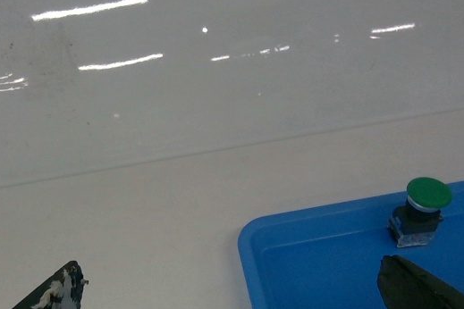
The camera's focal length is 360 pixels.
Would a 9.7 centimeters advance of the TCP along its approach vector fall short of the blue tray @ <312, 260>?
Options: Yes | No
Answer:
Yes
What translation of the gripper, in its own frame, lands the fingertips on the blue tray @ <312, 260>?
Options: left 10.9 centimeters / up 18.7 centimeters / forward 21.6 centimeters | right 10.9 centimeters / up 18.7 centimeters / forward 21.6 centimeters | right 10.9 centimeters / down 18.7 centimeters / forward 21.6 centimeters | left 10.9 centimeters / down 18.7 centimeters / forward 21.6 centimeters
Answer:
right 10.9 centimeters / down 18.7 centimeters / forward 21.6 centimeters
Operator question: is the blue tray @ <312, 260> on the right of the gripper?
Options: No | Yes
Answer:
Yes
